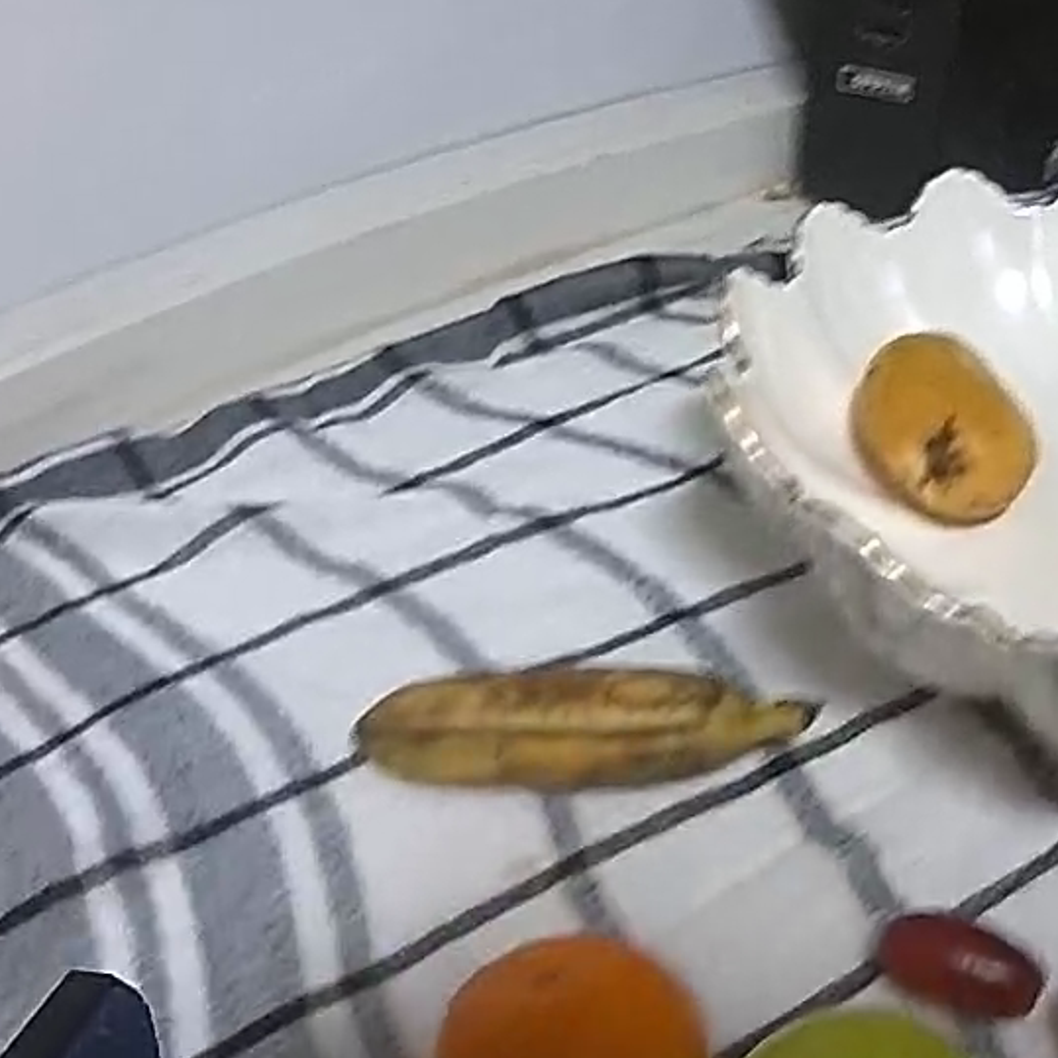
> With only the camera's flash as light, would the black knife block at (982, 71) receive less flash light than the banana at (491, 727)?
Yes
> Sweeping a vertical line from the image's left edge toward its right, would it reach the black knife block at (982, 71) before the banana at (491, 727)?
No
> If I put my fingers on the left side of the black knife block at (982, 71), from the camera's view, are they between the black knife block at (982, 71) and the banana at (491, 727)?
Yes
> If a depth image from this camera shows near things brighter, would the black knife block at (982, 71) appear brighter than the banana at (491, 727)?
No
